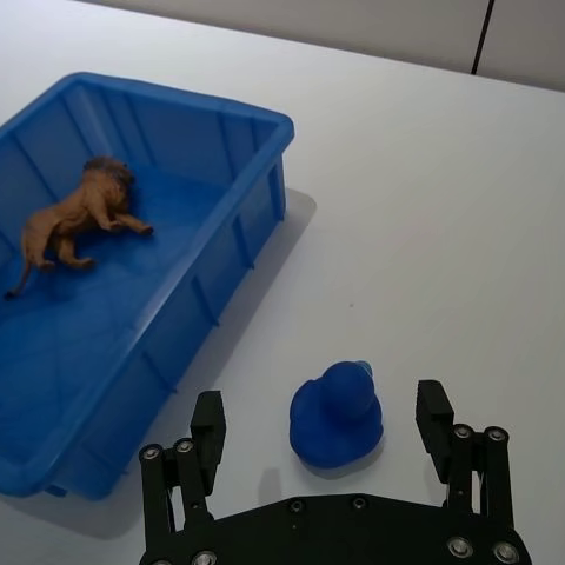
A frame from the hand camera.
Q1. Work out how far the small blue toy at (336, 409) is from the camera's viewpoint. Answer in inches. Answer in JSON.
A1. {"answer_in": 8.3}

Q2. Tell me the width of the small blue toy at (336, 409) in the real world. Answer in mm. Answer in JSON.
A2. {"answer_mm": 43}

